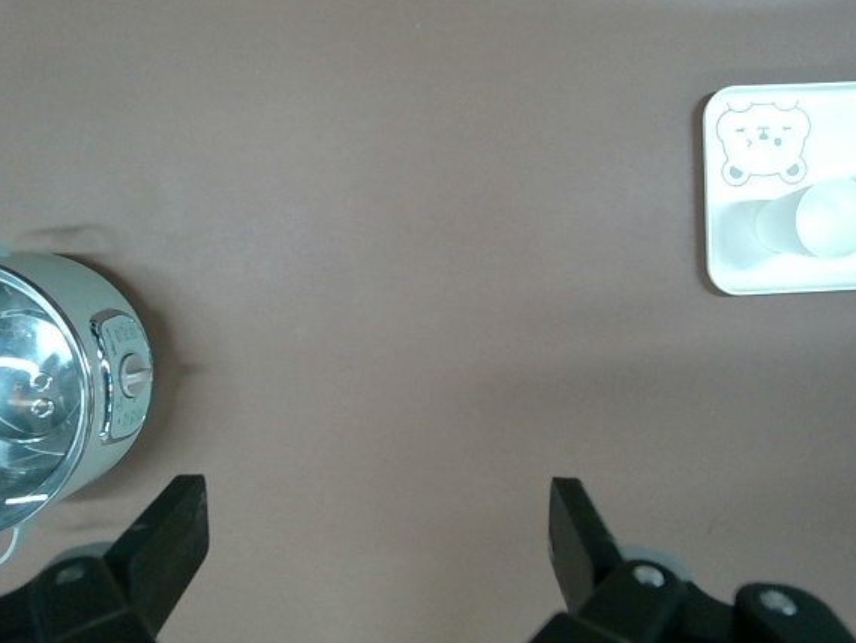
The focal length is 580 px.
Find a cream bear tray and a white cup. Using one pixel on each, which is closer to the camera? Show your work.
Cream bear tray: at (795, 153), depth: about 62.1 cm
White cup: at (828, 218), depth: about 54.7 cm
Depths: 54.7 < 62.1
Closer to the camera: white cup
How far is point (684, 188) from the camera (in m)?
0.623
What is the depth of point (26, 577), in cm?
62.7
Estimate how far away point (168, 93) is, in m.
0.612
